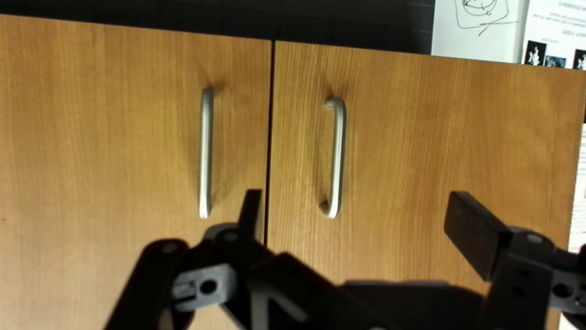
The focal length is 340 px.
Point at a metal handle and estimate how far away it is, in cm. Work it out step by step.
Pixel: (334, 104)
Edge pixels: (330, 218), (336, 97)
Size in pixels = sqrt((336 - 330)^2 + (218 - 97)^2) = 121 px
Real size ≈ 10.0 cm
Distance from the camera = focal length * real size / size in pixels = 340 * 10.0 / 121 = 28.1 cm
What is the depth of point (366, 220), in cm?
31.5
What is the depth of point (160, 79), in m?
0.271
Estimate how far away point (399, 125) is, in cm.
31.4
